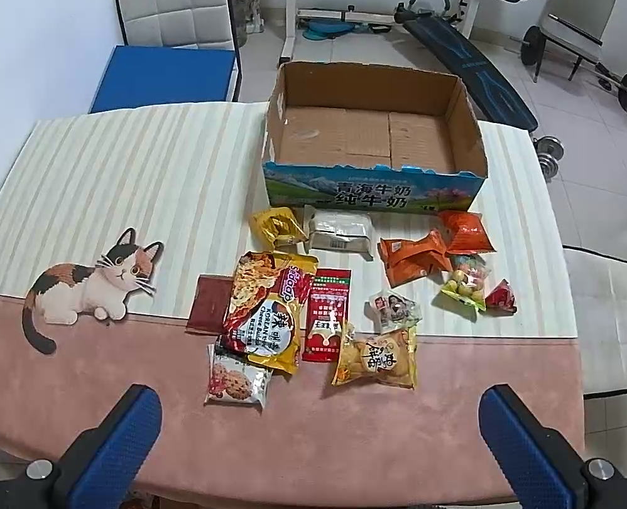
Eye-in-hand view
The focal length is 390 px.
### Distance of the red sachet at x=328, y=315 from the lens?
56.0 cm

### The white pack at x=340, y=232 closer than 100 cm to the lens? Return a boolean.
true

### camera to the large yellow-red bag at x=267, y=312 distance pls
53.1 cm

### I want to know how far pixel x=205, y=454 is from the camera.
46.9 cm

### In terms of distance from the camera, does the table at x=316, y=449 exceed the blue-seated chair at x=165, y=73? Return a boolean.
false

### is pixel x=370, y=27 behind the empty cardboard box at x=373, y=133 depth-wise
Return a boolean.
true

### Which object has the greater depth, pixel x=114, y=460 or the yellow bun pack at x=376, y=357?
the yellow bun pack at x=376, y=357

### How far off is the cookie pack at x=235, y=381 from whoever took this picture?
49.8 cm

